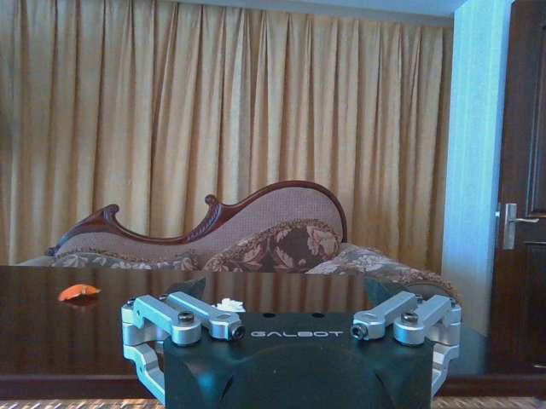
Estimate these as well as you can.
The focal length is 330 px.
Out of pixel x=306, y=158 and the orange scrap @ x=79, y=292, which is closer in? the orange scrap @ x=79, y=292
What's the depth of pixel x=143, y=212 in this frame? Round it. 2.4 m
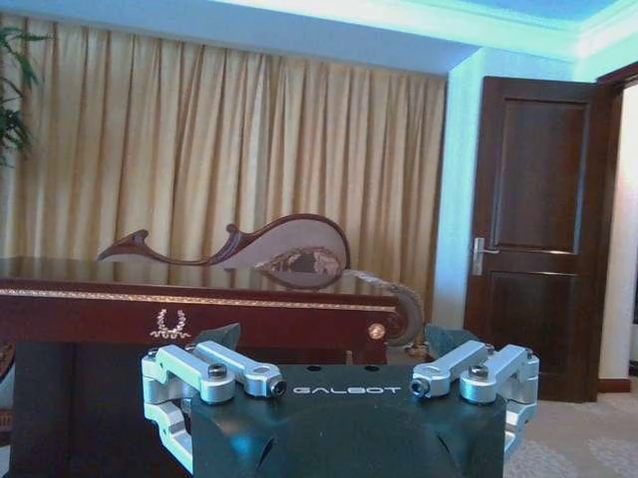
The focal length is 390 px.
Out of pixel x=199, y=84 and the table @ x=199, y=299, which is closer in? the table @ x=199, y=299
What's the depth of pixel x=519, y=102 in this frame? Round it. 2.4 m
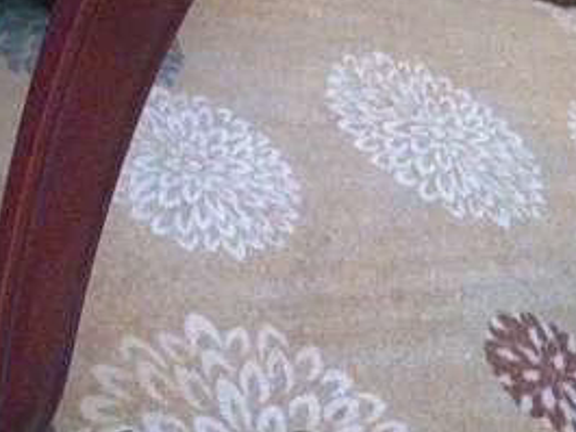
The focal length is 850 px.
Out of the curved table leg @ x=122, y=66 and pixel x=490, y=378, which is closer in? the curved table leg @ x=122, y=66
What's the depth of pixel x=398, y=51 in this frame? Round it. 1.7 m
